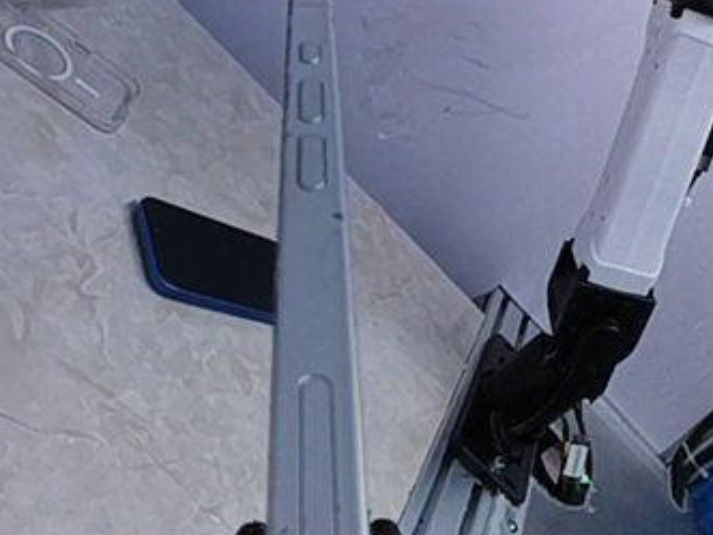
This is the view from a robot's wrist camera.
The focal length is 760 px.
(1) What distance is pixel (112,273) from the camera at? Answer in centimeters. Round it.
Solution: about 39 centimeters
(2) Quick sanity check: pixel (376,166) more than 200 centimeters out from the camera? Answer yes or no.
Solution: no
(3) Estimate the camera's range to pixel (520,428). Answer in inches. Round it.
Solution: about 22 inches
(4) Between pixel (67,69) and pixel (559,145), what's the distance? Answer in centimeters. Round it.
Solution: about 47 centimeters
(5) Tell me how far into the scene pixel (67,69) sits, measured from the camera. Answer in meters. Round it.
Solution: about 0.48 meters
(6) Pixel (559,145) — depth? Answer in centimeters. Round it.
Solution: about 73 centimeters
